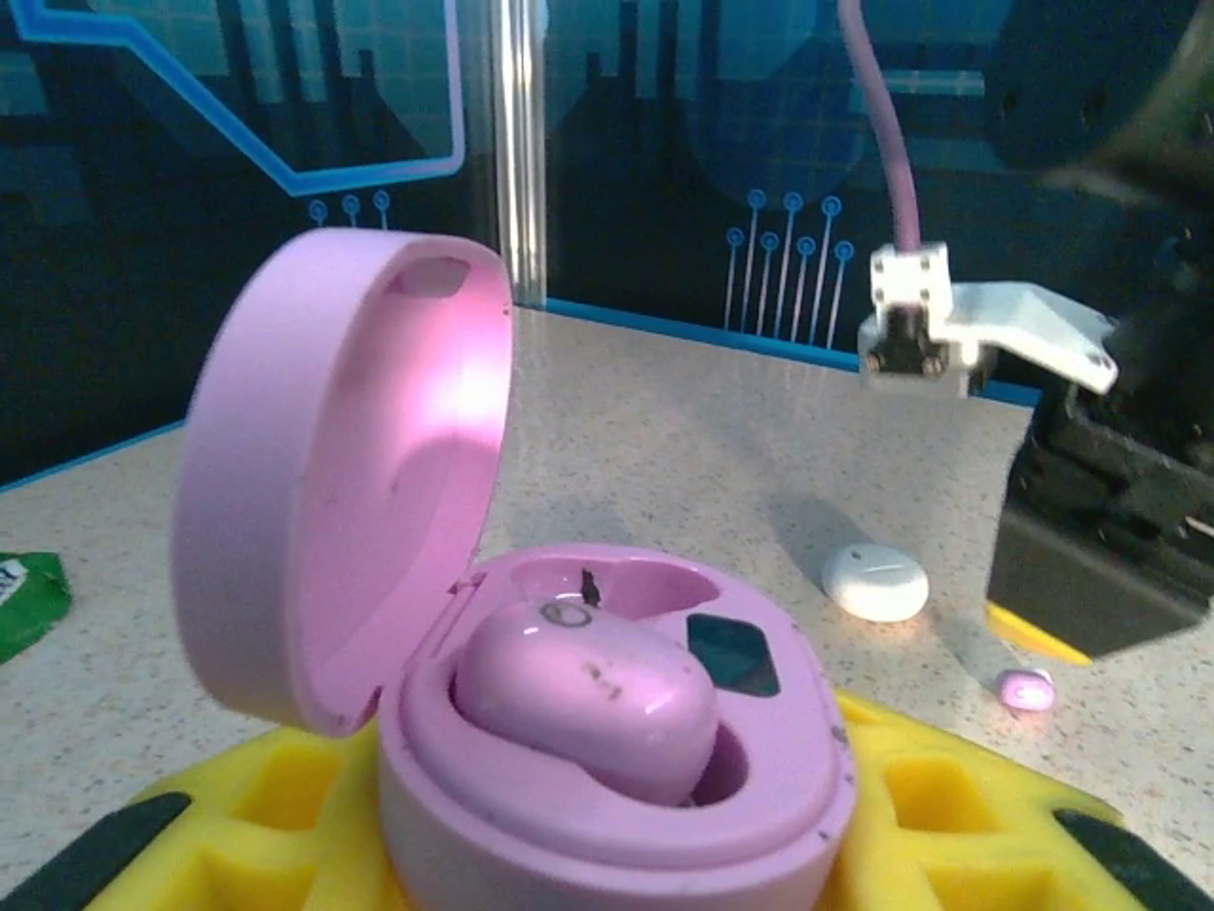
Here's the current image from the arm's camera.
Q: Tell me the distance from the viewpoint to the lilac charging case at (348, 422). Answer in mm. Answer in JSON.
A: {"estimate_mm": 67}
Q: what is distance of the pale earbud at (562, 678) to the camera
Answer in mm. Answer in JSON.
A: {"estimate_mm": 54}
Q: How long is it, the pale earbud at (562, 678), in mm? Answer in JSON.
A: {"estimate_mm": 20}
